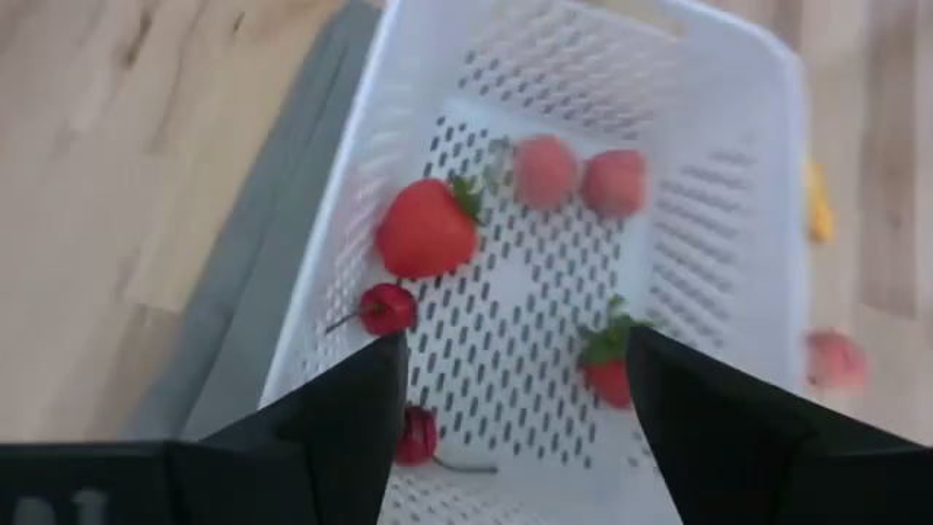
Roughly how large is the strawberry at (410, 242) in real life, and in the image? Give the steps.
Real size ≈ 3.8 cm
Edges: (383, 262), (459, 208)
Apparent size = √((459 − 383)² + (262 − 208)²) = 93 px
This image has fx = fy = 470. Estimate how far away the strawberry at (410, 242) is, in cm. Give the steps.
Depth = focal length × real size ÷ apparent size = 470 × 3.8 ÷ 93 = 19.2 cm
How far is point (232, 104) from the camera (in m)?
0.218
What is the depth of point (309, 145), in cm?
21.7
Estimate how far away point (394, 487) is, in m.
0.167
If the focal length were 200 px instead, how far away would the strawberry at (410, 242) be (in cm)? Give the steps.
Depth = focal length × real size ÷ apparent size = 200 × 3.8 ÷ 93 = 8.2 cm
